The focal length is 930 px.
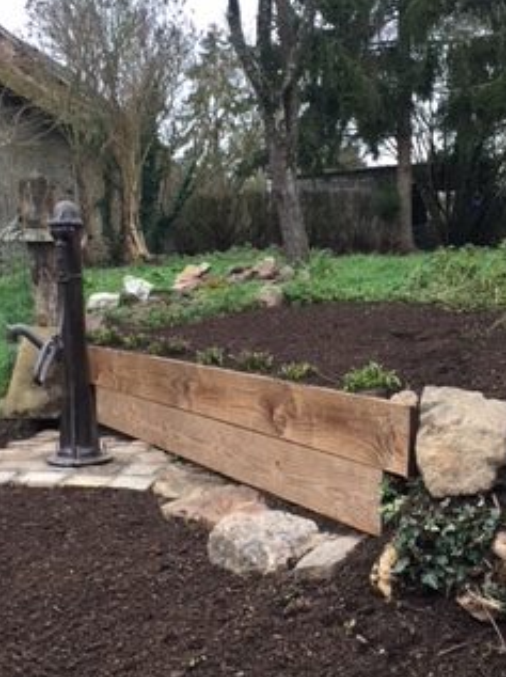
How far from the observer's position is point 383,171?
57.7 ft

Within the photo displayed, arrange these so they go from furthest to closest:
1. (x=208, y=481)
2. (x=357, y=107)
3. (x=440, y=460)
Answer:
(x=357, y=107), (x=208, y=481), (x=440, y=460)

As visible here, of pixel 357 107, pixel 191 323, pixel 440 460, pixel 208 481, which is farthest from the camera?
pixel 357 107

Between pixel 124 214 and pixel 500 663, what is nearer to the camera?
pixel 500 663

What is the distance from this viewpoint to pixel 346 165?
19.0m

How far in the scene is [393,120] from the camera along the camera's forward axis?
16.0 meters

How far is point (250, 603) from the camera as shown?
2.35 metres

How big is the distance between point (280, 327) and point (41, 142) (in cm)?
1550

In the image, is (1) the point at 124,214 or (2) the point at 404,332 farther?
(1) the point at 124,214

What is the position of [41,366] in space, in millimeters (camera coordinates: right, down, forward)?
(-911, 121, 3985)

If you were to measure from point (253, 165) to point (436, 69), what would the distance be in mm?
3829

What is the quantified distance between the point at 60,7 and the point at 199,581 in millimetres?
14951

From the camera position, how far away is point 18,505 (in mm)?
3347

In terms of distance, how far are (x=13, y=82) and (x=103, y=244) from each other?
10.7 feet

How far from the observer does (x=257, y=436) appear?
315cm

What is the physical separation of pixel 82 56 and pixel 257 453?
46.2 ft

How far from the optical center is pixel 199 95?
18715 millimetres

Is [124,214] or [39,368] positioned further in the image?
[124,214]

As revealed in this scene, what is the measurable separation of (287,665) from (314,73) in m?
14.4

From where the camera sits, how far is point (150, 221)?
17.6 meters

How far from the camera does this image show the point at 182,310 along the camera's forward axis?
603cm

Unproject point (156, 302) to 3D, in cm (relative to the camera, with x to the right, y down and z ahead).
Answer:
(-70, -26, 681)

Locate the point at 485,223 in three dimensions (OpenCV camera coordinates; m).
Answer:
(4.29, -2.10, 17.59)
